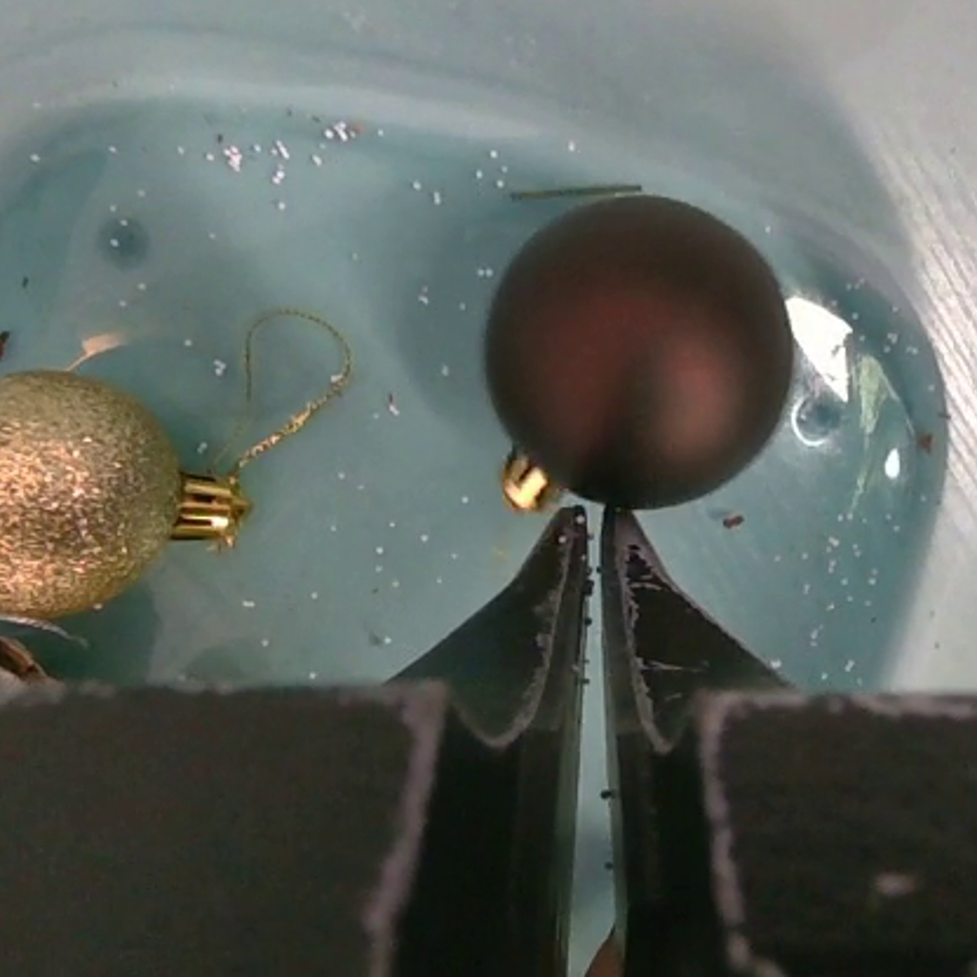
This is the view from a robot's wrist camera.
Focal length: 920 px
Prompt: Which of the dark bauble at pixel (639, 348) or the glittery gold bauble at pixel (45, 489) would a right-to-left scan of the image pass over first?
Response: the dark bauble

Prompt: After a 90-degree clockwise rotation of the image, is the glittery gold bauble at pixel (45, 489) positioned above or below the dark bauble at pixel (639, 348)?
Response: above

